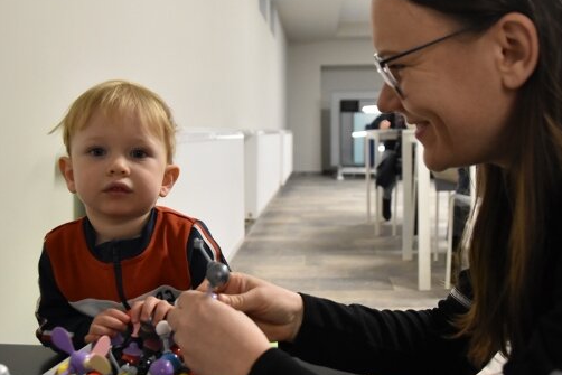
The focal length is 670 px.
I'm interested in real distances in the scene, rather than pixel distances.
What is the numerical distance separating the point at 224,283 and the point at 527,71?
43 centimetres

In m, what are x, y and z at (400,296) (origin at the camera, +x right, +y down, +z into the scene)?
(0.60, 0.54, 3.34)

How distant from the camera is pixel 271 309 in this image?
2.99 ft

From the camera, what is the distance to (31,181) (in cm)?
133

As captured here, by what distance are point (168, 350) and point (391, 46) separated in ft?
1.50

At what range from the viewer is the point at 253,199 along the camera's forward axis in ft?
17.9

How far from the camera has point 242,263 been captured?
4048mm

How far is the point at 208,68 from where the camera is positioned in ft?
11.1

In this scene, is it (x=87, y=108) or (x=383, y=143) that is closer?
(x=87, y=108)

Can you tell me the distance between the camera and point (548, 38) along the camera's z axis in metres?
0.68

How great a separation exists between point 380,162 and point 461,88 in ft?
14.4

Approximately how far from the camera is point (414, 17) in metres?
0.74

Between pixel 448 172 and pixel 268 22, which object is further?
pixel 268 22

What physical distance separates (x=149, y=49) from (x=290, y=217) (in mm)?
4134

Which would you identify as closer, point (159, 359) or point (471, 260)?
point (159, 359)

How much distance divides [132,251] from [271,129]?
6.92 metres

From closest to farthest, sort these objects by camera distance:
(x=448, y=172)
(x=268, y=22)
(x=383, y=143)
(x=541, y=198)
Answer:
(x=541, y=198)
(x=448, y=172)
(x=383, y=143)
(x=268, y=22)

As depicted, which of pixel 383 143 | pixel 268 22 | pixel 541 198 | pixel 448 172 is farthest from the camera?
pixel 268 22

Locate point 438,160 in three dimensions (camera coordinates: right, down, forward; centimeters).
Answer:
(19, -3, 83)

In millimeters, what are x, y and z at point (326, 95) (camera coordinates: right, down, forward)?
(851, -1725, 12553)

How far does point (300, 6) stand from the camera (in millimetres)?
8990

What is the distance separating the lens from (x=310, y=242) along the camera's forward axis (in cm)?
485

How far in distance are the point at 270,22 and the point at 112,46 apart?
6512 millimetres
